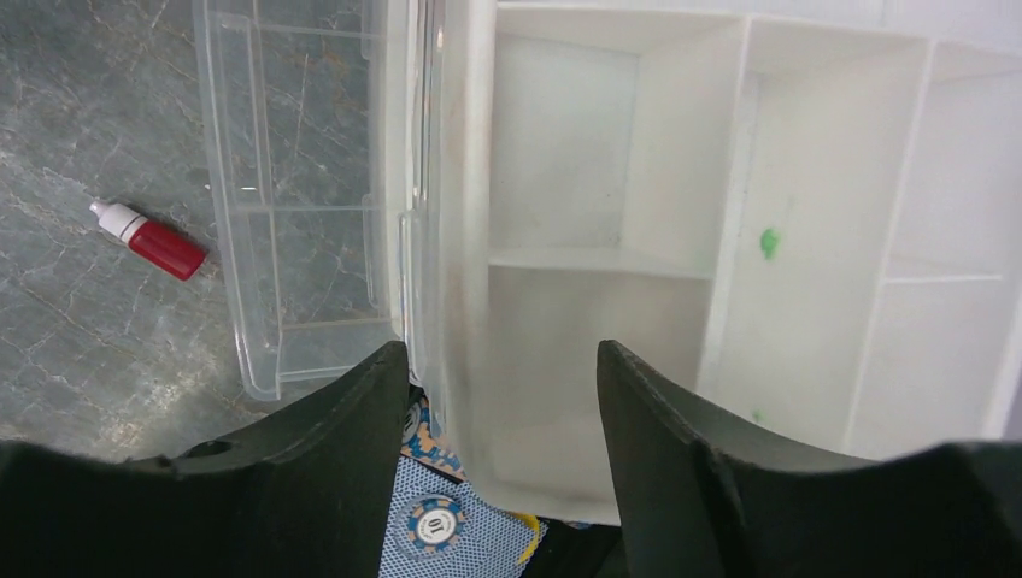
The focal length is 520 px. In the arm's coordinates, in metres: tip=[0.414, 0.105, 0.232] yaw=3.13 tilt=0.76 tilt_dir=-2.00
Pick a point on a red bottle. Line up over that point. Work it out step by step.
Red bottle: at (151, 240)
Going straight down, the gripper lands at: (502, 349)
Gap right in the image ~ -0.131 m
Gap up in the image ~ 0.015 m
Image right, in the arm's axes = (cos(yaw), sin(yaw)) = (cos(3.13), sin(3.13)) = (-1.000, 0.012)
Image up, in the arm's axes = (-sin(yaw), cos(yaw)) = (-0.012, -1.000)
Move = gap right * image right + gap up * image up = -0.131 * (-1.000, 0.012) + 0.015 * (-0.012, -1.000) = (0.131, -0.017) m
Goal = tip + move = (0.414, 0.105) + (0.131, -0.017) = (0.545, 0.088) m
Distance to move = sqrt(0.131**2 + (-0.017)**2) = 0.132 m
Lined up before moving (within 0.02 m)? 0.132 >= 0.02, so no
